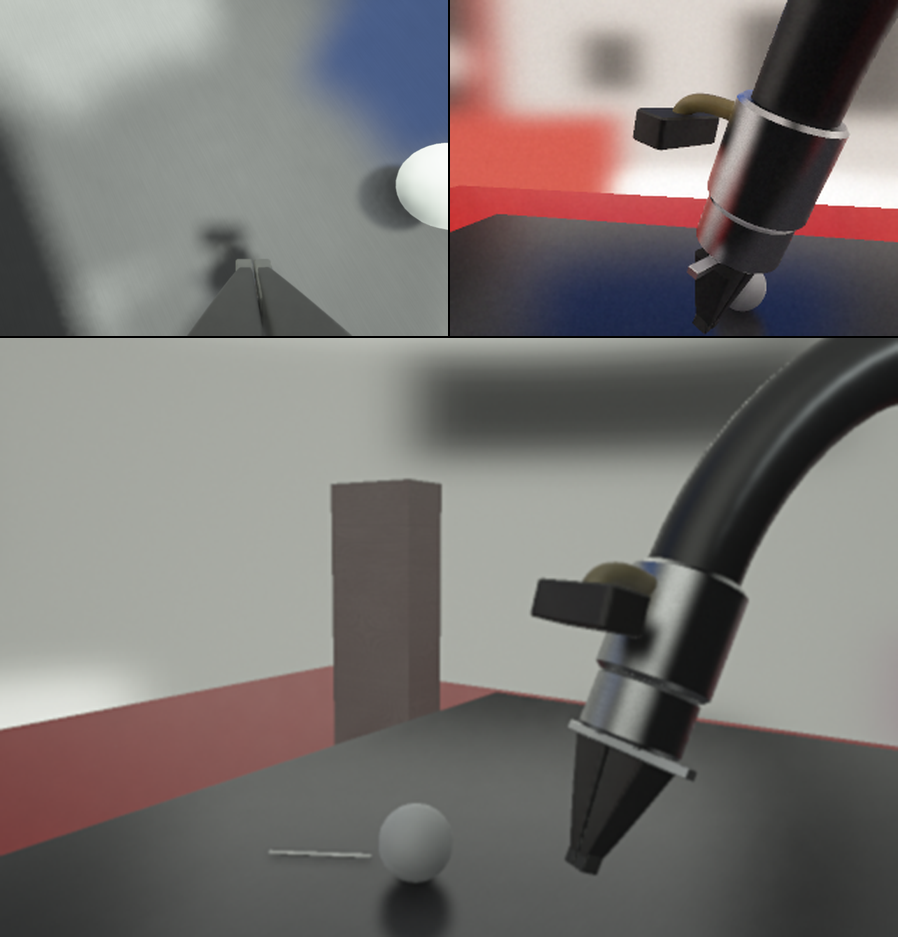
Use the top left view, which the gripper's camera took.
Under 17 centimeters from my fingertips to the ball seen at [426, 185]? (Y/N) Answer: Y.
